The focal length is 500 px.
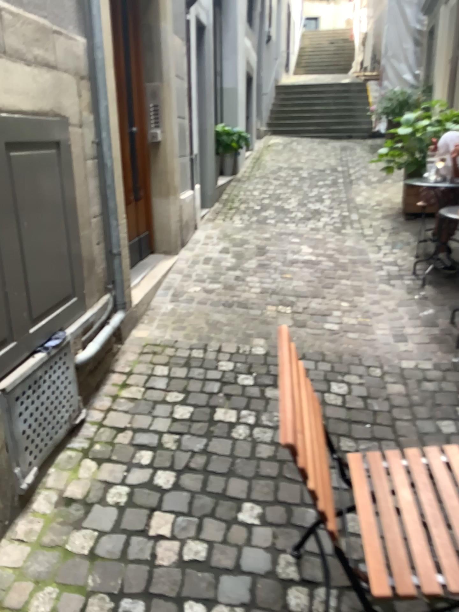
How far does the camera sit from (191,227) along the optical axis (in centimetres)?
455

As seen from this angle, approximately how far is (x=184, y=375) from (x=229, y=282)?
132 centimetres

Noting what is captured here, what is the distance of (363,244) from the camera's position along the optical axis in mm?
4656

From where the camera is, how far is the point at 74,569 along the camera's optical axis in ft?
5.15

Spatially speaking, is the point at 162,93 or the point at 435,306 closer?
the point at 435,306

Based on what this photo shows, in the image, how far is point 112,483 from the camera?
1.90m

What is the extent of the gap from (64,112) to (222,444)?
4.99 feet

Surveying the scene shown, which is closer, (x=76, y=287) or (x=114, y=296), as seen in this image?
(x=76, y=287)

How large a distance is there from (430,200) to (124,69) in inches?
104

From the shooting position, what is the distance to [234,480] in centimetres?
193

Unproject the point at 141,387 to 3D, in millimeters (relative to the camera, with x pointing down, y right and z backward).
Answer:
(435, -432, -2473)

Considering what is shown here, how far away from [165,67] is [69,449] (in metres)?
2.99

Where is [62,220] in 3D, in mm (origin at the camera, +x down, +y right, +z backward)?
(-327, -687, -2064)

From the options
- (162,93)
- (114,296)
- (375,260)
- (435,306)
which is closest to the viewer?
(114,296)

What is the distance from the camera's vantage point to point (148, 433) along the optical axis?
2.17 m

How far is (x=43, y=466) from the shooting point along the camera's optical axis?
75.4 inches

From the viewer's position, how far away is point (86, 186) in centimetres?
231

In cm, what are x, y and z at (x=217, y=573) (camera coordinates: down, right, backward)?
(86, -3, -158)

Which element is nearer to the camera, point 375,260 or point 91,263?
point 91,263

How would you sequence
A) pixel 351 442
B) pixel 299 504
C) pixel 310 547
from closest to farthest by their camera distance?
pixel 310 547 → pixel 299 504 → pixel 351 442

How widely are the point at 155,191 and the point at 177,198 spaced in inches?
8.5

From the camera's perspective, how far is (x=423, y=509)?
1295 millimetres

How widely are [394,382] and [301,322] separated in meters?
0.77
